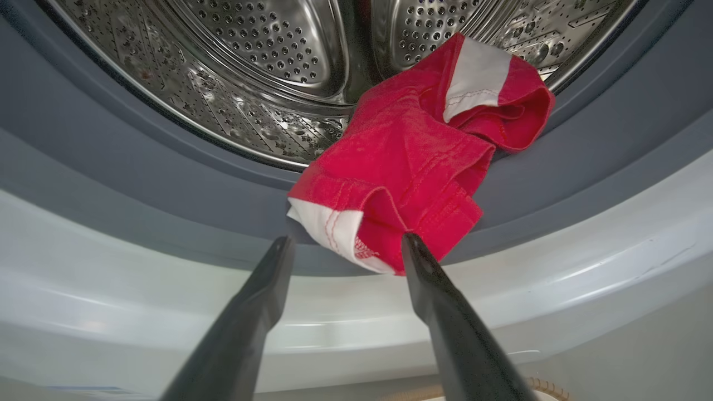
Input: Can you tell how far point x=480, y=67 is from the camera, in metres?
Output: 0.172
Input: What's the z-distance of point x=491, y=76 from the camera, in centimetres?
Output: 16.8
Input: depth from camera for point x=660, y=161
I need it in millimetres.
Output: 107
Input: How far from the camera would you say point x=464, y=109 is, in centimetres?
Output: 16.8
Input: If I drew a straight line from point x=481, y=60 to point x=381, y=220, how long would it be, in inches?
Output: 5.1
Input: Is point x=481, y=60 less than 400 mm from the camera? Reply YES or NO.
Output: YES
